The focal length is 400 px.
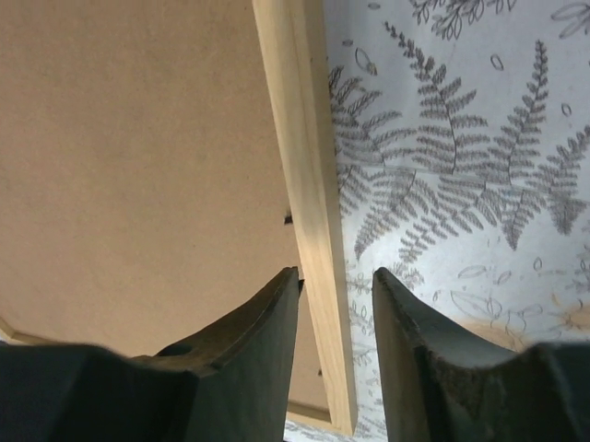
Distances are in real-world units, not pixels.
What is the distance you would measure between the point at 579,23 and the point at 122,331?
1.079 ft

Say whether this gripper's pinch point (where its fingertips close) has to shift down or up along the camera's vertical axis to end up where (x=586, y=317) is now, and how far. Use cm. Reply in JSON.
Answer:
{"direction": "down", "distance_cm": 2.2}

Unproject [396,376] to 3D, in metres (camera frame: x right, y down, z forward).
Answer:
(0.021, 0.033, 0.081)

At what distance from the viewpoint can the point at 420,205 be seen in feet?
0.50

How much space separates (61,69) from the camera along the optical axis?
16.5cm

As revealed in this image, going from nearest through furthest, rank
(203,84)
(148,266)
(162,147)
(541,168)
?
(541,168)
(203,84)
(162,147)
(148,266)

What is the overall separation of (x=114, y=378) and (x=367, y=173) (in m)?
0.13

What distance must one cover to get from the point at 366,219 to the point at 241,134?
6.1 cm

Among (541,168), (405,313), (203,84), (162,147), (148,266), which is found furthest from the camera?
(148,266)

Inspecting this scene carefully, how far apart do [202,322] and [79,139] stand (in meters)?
0.13

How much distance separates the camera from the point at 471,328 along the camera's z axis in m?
0.19

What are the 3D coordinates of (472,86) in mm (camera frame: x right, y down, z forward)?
(55, -42, 118)

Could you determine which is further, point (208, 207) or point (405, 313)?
point (208, 207)

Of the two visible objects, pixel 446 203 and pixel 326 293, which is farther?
pixel 326 293

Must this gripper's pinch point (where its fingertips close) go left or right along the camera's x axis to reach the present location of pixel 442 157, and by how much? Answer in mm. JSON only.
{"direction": "right", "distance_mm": 37}

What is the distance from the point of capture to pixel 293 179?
5.80 inches

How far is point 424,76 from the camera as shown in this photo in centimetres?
12.1

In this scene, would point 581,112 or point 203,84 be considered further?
point 203,84

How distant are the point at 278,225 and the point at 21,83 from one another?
0.12m

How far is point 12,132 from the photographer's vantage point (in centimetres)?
20.1

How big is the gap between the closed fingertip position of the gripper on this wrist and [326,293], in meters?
0.04

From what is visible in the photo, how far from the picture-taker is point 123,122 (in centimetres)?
17.2

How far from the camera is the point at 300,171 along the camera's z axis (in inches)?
5.69

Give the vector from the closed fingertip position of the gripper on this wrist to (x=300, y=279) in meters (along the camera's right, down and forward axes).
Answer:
(-0.012, 0.008, 0.044)

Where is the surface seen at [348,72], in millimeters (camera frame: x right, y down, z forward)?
(18, -49, 130)

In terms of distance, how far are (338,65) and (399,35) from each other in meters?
0.02

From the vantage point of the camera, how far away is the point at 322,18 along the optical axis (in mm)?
122
